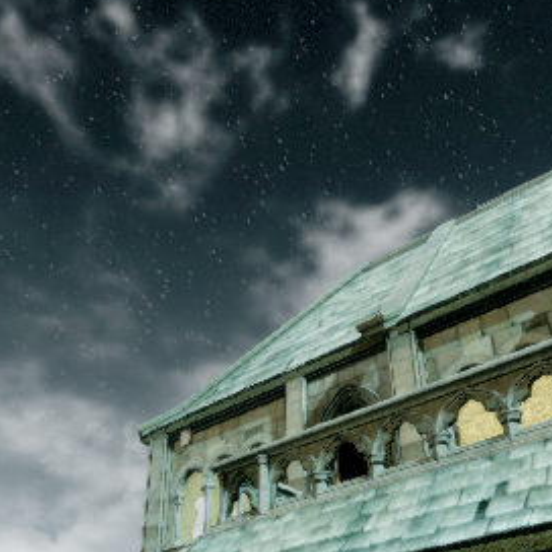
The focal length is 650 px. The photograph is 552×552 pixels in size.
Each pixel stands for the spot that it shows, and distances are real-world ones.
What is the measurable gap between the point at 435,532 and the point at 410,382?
543cm

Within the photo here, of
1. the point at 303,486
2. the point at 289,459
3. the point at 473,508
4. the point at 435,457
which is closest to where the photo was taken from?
the point at 473,508

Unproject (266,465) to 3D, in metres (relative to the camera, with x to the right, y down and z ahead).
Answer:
(-0.13, 3.04, 9.94)

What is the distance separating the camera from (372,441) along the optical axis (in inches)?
351

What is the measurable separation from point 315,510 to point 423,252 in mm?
9691

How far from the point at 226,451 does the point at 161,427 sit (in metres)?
2.41

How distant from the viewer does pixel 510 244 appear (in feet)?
43.8

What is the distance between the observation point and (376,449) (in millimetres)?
8800

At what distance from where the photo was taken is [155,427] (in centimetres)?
1622

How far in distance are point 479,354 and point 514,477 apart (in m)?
4.71

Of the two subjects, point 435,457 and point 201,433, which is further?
point 201,433

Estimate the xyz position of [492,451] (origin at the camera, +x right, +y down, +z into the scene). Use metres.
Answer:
(2.61, 2.12, 7.42)

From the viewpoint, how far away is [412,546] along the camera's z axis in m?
6.29

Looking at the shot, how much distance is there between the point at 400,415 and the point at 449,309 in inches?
145

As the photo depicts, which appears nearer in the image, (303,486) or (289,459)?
(289,459)

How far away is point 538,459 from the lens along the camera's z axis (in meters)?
6.78

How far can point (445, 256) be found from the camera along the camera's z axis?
1568 centimetres

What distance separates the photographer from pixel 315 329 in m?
17.0

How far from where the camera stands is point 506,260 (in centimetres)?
1243

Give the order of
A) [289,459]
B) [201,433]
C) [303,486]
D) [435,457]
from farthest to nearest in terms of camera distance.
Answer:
[201,433]
[303,486]
[289,459]
[435,457]

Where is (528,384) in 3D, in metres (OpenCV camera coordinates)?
(3.16, 1.37, 7.84)

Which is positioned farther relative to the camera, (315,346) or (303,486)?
(315,346)

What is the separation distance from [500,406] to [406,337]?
443 cm
